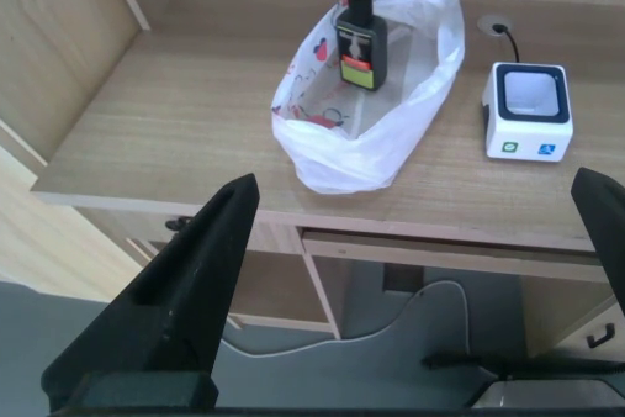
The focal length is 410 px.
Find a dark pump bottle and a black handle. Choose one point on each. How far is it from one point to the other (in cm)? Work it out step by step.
Dark pump bottle: pixel (360, 27), depth ≈ 52.3 cm
Black handle: pixel (593, 343), depth ≈ 82.5 cm
Offset in the image plane ≈ 68.2 cm
Depth offset = 82.5 - 52.3 = 30.2 cm
Total distance = √(offset in the image plane² + depth offset²) = √(68.2² + 30.2²) = 74.6 cm
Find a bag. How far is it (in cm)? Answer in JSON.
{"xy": [374, 135], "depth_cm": 42.9}
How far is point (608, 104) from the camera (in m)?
0.588
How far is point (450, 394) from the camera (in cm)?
104.1
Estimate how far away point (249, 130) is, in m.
0.563
